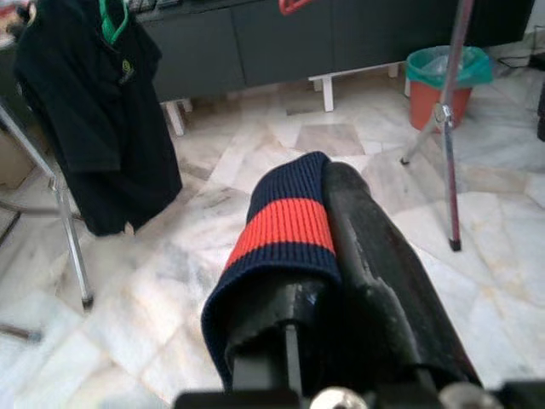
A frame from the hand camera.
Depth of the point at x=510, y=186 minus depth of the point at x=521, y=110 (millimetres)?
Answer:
-299 millimeters
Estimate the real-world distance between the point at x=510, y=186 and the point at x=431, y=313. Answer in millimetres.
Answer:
1245 millimeters
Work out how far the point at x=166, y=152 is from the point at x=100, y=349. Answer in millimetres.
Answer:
566 millimeters
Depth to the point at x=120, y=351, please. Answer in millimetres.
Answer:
882 millimeters
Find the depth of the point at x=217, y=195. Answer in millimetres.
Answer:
1290 millimeters
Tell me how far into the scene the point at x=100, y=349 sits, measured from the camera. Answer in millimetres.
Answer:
894 millimeters
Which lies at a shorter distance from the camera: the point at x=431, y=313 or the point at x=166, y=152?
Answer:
The point at x=431, y=313
